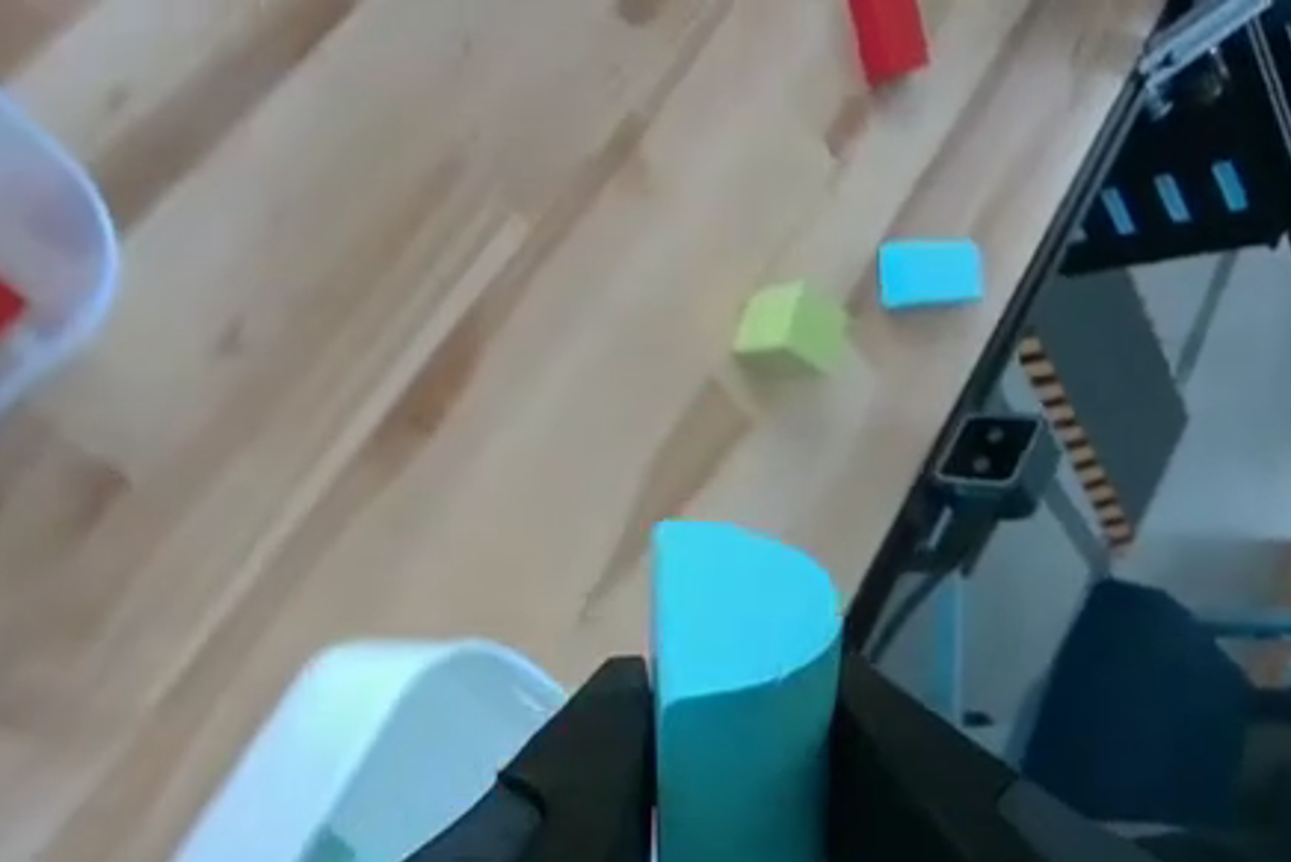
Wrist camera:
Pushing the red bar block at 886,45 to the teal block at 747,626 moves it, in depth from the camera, closer
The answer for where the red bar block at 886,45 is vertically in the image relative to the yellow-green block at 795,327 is up.
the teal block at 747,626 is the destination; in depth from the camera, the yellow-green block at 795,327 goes closer
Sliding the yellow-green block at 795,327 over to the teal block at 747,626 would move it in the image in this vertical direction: down.
